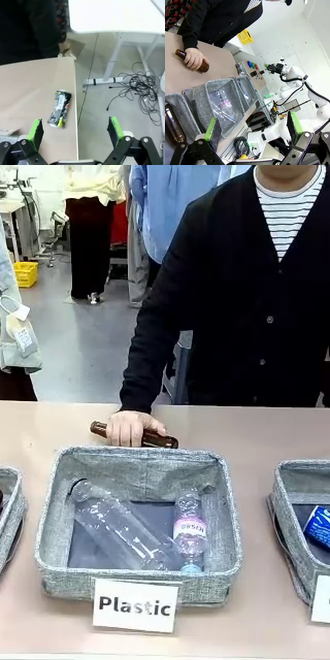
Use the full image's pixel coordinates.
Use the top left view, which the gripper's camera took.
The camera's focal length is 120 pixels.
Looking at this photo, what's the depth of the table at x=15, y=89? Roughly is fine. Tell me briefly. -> The table at x=15, y=89 is at a depth of 42 centimeters.
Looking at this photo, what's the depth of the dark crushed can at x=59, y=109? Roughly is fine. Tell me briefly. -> The dark crushed can at x=59, y=109 is at a depth of 35 centimeters.
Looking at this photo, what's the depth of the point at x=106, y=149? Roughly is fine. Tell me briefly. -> The point at x=106, y=149 is at a depth of 107 centimeters.
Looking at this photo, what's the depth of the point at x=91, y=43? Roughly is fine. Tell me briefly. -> The point at x=91, y=43 is at a depth of 161 centimeters.
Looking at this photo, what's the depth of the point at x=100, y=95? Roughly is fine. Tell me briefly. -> The point at x=100, y=95 is at a depth of 130 centimeters.
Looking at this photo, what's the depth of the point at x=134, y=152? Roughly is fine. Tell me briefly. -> The point at x=134, y=152 is at a depth of 9 centimeters.
